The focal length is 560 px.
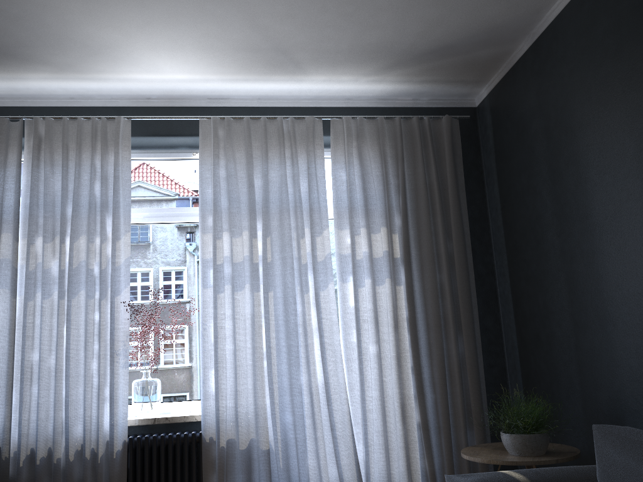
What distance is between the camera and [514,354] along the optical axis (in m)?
3.75

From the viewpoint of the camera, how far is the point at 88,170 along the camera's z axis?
3.60 metres

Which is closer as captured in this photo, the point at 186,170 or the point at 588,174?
the point at 588,174

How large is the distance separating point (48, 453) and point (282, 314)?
5.19ft

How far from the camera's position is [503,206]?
12.6 feet

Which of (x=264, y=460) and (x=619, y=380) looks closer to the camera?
(x=619, y=380)

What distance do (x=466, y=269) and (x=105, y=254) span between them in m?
2.34

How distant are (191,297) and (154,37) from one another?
1.58 m

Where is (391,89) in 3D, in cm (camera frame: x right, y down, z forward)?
(50, -115, 398)

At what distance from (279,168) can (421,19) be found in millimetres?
1281

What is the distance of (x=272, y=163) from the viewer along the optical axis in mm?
3763

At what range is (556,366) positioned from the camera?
10.6ft

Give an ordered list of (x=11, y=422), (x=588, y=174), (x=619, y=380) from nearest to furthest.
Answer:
1. (x=619, y=380)
2. (x=588, y=174)
3. (x=11, y=422)

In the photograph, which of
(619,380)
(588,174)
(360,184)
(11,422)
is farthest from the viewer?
(360,184)

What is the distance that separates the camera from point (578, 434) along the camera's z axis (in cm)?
303

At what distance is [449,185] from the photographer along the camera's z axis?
3.84m

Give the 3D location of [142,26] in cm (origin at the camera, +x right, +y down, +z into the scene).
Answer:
(-99, -124, 308)

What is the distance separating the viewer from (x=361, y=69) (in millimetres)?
3679

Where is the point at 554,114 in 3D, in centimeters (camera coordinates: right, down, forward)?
(133, -77, 317)

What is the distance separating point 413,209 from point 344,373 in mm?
1203

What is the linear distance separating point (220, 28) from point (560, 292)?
2439 millimetres

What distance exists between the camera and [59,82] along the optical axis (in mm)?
3626

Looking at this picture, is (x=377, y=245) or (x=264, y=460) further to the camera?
(x=377, y=245)
